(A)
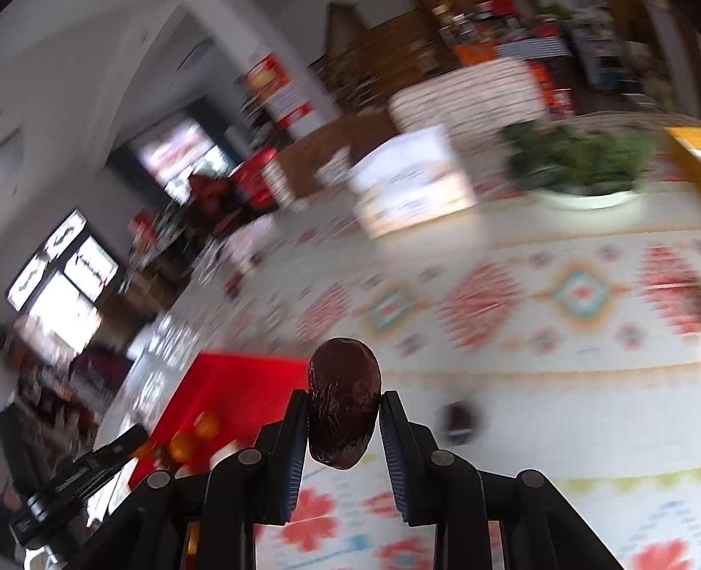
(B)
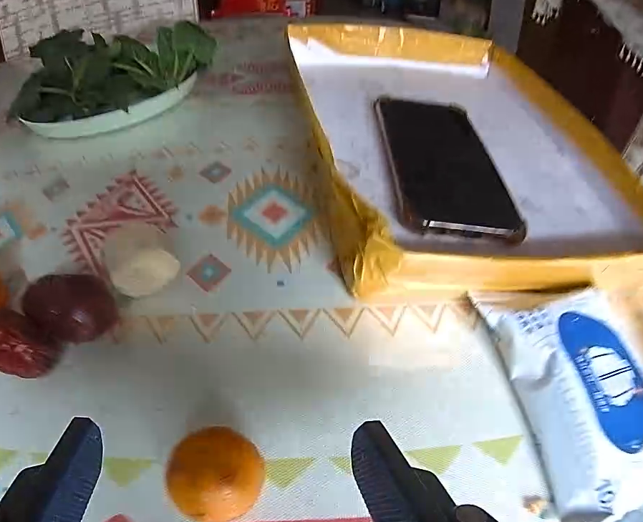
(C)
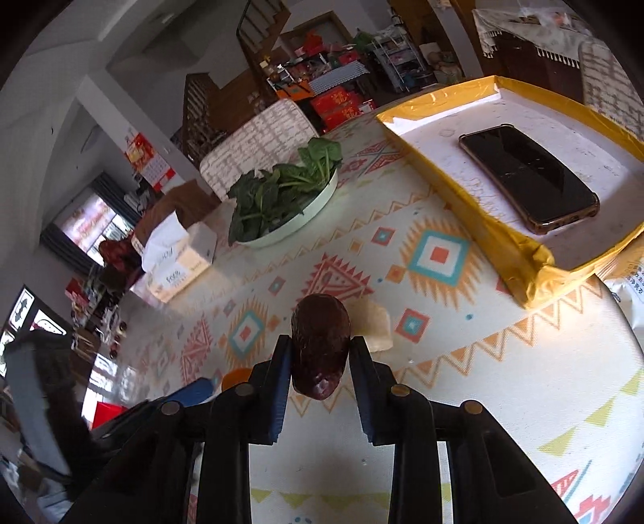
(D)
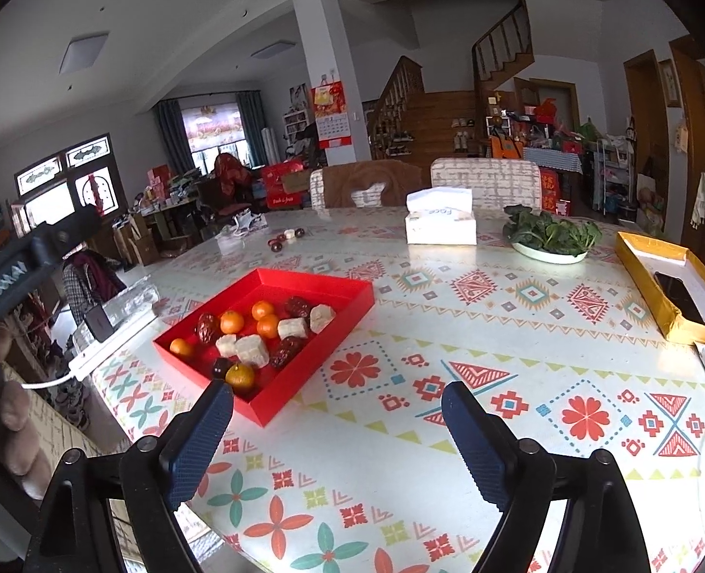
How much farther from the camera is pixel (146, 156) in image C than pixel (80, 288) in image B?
1727 mm
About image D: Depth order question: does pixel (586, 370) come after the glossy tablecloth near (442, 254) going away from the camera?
No
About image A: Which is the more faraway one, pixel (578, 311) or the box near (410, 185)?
The box near (410, 185)
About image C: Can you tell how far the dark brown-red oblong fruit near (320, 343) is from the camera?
108 mm
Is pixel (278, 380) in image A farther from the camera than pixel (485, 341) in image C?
Yes
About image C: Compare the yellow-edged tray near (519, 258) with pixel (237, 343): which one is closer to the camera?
The yellow-edged tray near (519, 258)
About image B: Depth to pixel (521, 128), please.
358 mm
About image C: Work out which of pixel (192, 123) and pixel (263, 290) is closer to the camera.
Pixel (263, 290)
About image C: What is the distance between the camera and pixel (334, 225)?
253 mm
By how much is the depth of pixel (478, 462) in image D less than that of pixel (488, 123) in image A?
604 mm
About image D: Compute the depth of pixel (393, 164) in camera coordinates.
1037 mm
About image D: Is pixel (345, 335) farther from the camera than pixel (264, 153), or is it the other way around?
Pixel (264, 153)
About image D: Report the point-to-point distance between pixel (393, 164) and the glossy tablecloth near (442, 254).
640 mm
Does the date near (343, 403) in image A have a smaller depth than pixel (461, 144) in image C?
Yes
